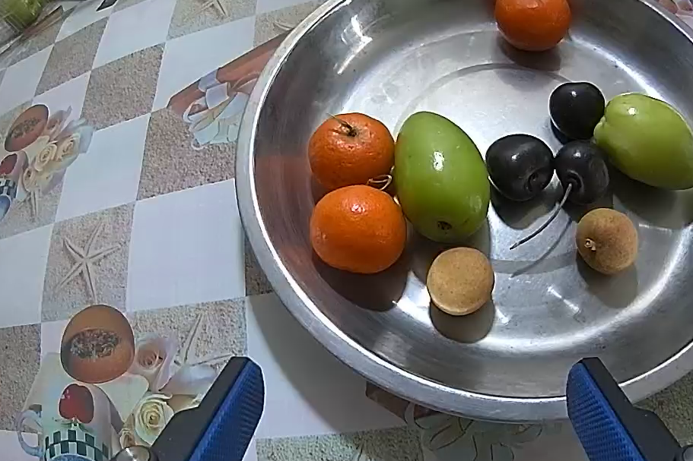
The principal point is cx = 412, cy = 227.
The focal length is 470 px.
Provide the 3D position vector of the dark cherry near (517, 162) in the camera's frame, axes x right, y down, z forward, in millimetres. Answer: (42, -31, 182)
